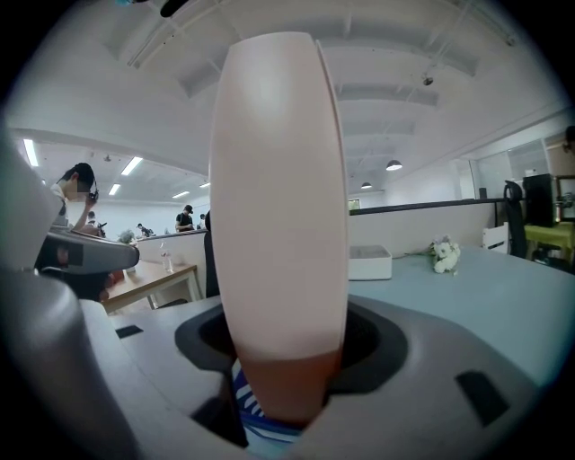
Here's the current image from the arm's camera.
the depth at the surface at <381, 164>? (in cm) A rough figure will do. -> 431 cm.
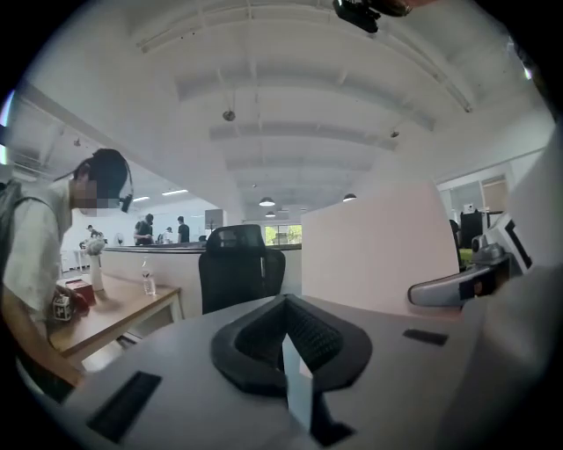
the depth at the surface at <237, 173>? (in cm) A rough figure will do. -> 414 cm.
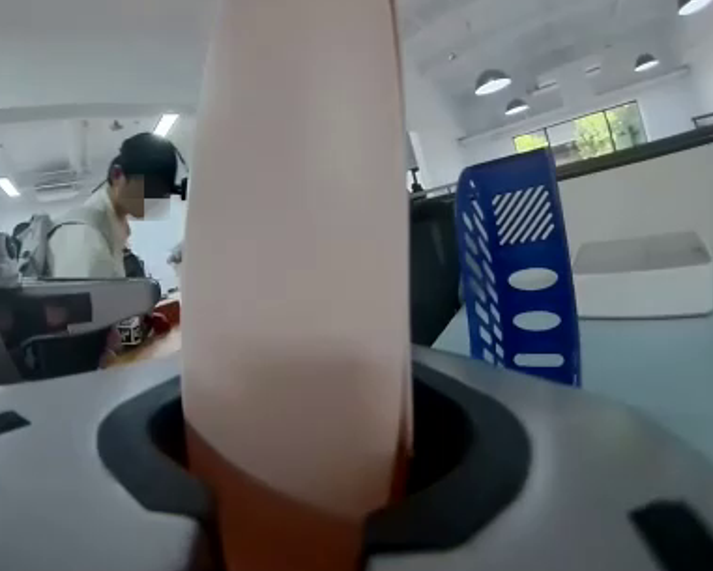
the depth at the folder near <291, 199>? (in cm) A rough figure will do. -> 6 cm.
